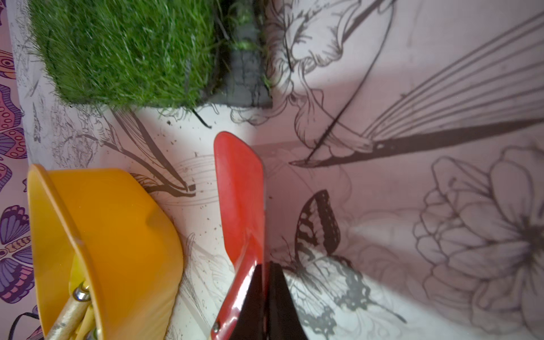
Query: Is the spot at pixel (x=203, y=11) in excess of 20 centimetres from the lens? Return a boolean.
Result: False
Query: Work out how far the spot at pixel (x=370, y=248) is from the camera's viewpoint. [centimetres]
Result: 9.0
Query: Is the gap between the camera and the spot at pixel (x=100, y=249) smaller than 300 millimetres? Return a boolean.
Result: True
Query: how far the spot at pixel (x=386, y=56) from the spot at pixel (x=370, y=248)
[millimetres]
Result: 79
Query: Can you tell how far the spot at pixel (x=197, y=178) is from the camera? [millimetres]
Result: 150
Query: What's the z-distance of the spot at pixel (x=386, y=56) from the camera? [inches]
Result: 3.1
